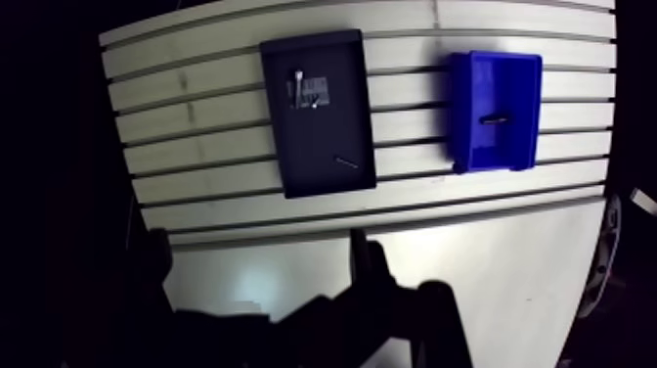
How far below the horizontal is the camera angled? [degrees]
70

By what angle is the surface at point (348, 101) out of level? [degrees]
3

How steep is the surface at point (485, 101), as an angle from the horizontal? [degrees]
2

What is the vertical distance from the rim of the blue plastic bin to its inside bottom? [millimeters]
71

